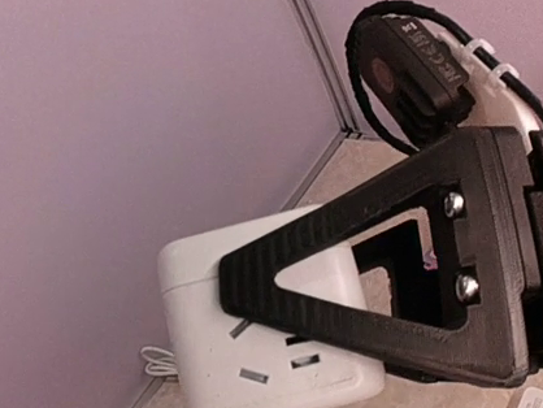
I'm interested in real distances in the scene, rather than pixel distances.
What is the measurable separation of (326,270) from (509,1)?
0.74 m

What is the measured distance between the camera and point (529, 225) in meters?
0.10

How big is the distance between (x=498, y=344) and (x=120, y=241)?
64.0 cm

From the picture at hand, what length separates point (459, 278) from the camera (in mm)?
101

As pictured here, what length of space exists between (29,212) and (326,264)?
0.55 meters

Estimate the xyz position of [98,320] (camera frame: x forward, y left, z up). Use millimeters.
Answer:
(649, 264, -174)

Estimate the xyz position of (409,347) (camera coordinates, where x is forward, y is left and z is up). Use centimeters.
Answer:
(10.2, -3.3, -3.3)

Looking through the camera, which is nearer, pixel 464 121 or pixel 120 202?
pixel 464 121

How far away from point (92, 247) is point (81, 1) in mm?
356

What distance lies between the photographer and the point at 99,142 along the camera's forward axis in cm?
62.1

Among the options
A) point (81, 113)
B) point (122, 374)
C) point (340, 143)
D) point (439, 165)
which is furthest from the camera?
point (340, 143)

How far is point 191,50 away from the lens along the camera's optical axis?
721 mm

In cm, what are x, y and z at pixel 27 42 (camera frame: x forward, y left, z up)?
(51.8, 31.3, 21.9)

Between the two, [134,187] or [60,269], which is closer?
[60,269]

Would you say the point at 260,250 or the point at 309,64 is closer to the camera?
the point at 260,250

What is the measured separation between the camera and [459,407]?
503 mm

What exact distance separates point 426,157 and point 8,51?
57.0cm

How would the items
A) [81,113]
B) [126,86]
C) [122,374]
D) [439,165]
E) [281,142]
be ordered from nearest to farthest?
[439,165]
[81,113]
[126,86]
[122,374]
[281,142]

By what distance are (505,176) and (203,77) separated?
0.70 metres

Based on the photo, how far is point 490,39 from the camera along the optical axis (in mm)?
720

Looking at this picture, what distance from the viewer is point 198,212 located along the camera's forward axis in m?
0.78

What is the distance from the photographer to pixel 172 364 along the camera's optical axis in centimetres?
71.2

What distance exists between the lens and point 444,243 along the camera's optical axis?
109mm
